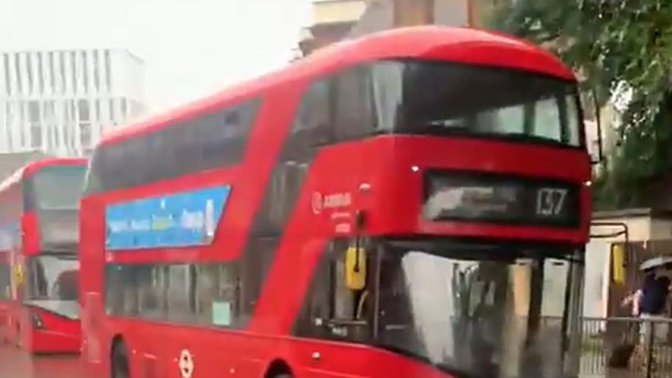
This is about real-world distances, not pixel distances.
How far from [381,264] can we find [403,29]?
6.08 ft

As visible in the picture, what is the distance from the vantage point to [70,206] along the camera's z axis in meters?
15.7

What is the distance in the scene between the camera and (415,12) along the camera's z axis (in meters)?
21.5

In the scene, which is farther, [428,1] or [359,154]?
[428,1]

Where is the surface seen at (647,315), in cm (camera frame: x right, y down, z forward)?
(385, 157, 1221)

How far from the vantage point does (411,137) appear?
21.6 feet

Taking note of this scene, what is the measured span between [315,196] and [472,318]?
1481 millimetres

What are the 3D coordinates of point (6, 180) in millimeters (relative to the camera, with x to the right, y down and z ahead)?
(-6139, -164, 18434)

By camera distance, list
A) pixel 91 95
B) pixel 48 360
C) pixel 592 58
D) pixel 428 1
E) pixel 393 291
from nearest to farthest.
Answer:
pixel 393 291
pixel 592 58
pixel 48 360
pixel 428 1
pixel 91 95

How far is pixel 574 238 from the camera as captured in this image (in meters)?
7.09

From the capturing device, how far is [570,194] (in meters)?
7.11

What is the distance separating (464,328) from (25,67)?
21671 mm

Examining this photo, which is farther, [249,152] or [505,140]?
[249,152]

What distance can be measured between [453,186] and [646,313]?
22.6 ft

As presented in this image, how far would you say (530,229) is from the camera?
683cm

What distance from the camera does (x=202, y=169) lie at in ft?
30.2

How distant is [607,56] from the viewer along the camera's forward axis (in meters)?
10.5

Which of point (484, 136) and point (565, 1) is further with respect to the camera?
point (565, 1)

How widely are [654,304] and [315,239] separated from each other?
267 inches

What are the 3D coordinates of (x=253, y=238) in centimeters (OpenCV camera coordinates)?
(-68, 41, 817)

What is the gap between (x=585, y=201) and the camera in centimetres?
721

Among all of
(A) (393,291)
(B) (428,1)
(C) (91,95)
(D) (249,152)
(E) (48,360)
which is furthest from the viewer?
(C) (91,95)

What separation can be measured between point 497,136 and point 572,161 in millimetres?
693
